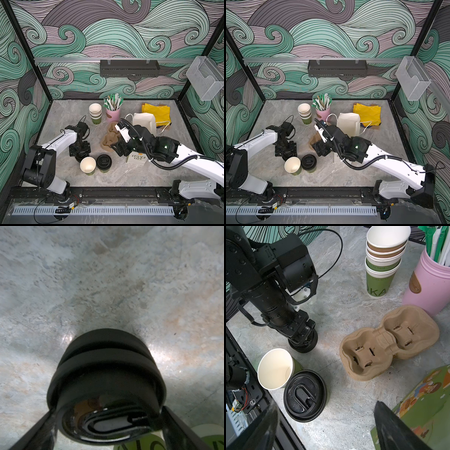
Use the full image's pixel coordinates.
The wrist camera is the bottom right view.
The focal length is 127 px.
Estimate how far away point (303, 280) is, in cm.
22.5
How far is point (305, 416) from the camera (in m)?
0.23
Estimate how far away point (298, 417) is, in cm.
23.3
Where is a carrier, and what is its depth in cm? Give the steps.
Pixel: (388, 343)
Opposite edges: (344, 365), (431, 318)
Apparent size = sqrt((431 - 344)^2 + (365 - 318)^2) = 99 px
True size ≈ 21.5 cm
Depth = focal length * true size / apparent size = 127 * 21.5 / 99 = 27.6 cm
